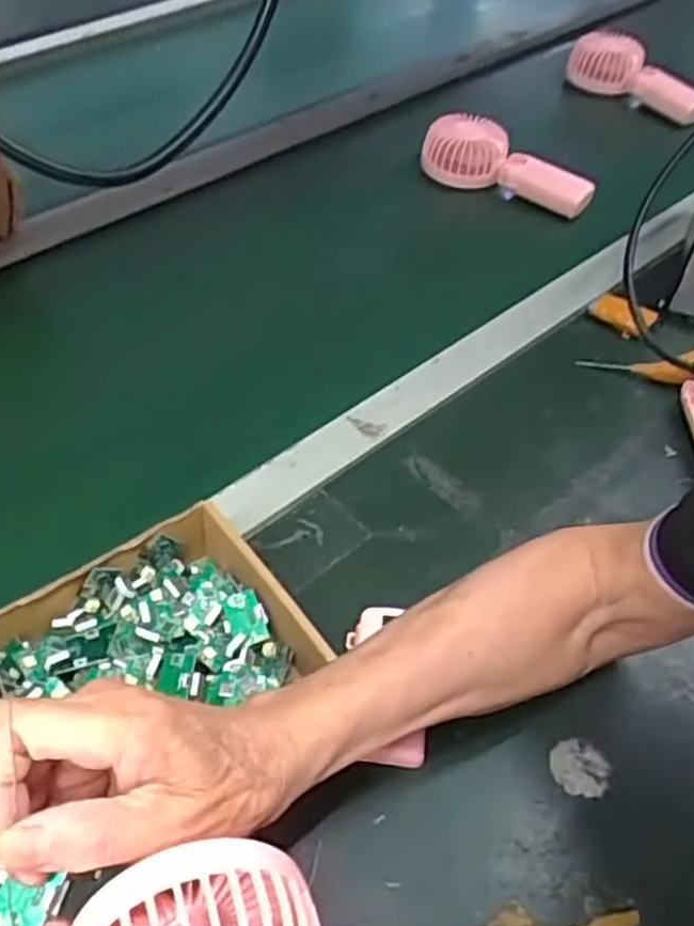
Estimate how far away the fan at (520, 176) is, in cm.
80.8
